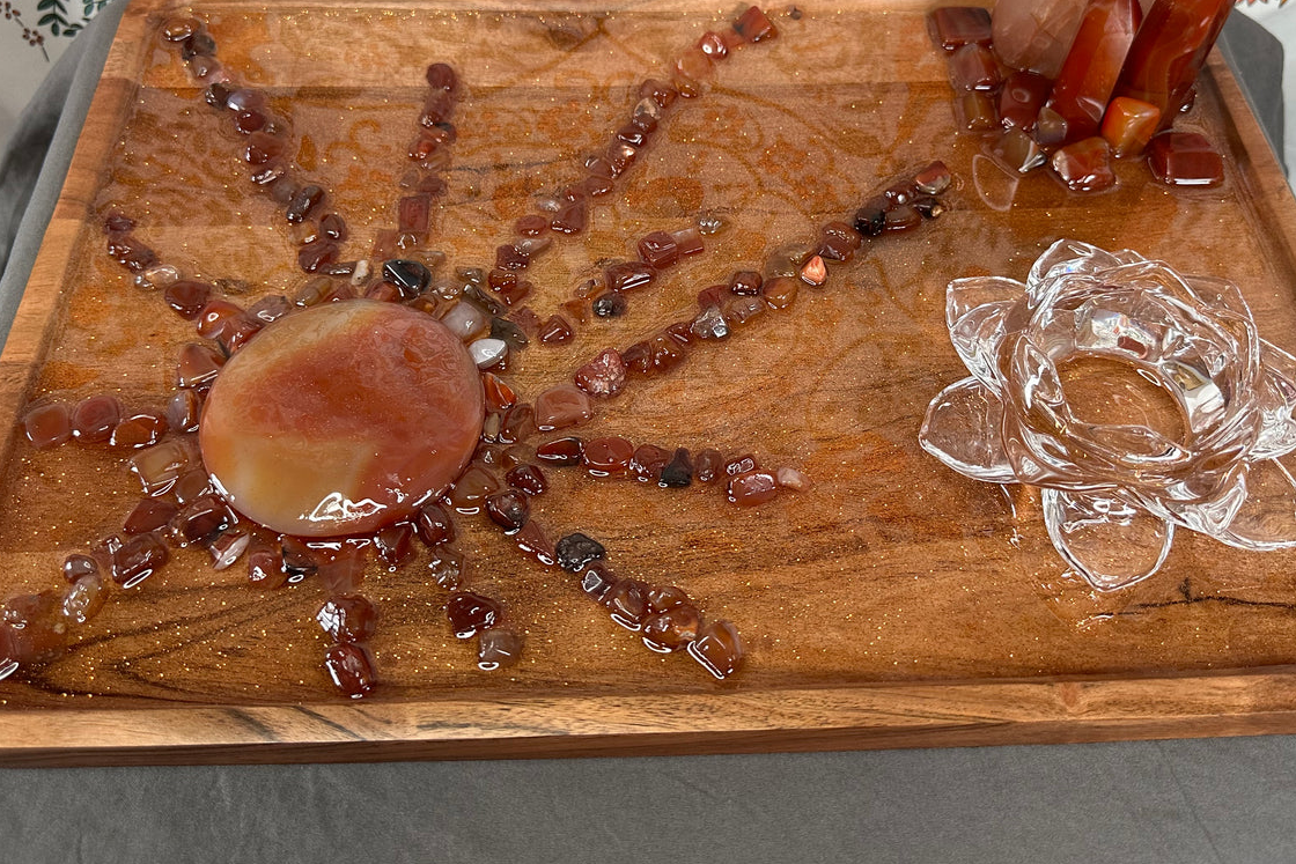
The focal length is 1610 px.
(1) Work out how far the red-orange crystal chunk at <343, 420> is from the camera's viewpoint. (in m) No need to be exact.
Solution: Roughly 0.44 m.
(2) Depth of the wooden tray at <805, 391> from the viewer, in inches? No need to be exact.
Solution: Roughly 19 in.
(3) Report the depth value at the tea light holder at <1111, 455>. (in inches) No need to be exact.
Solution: Roughly 17 in.
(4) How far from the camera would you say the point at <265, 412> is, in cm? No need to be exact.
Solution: Roughly 44 cm.
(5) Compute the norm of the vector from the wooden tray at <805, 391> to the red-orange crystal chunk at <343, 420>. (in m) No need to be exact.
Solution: Roughly 0.13 m.
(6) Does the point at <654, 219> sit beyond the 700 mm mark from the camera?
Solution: Nope.
